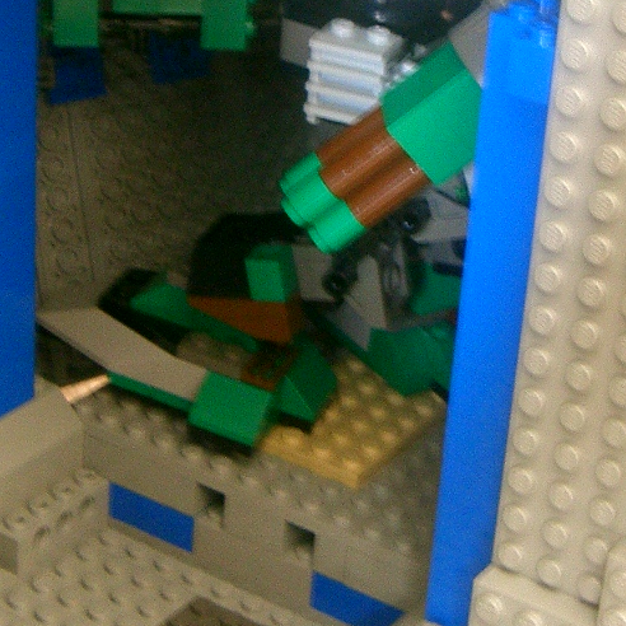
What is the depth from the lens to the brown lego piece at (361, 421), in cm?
42.6
